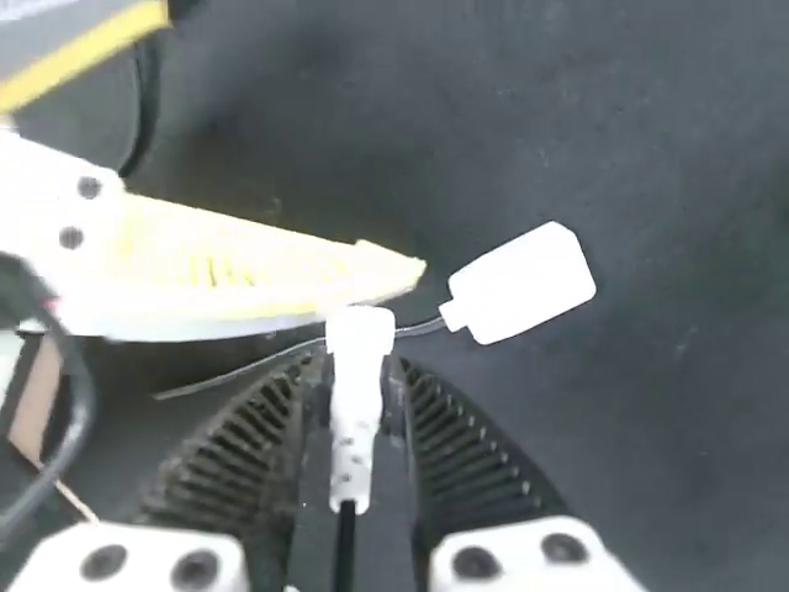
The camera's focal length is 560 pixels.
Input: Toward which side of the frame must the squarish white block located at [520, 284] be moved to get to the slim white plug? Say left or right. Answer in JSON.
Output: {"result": "left"}
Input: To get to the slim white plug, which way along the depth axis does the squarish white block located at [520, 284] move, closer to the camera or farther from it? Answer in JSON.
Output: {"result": "closer"}
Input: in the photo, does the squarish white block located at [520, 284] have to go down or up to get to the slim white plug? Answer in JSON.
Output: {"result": "down"}
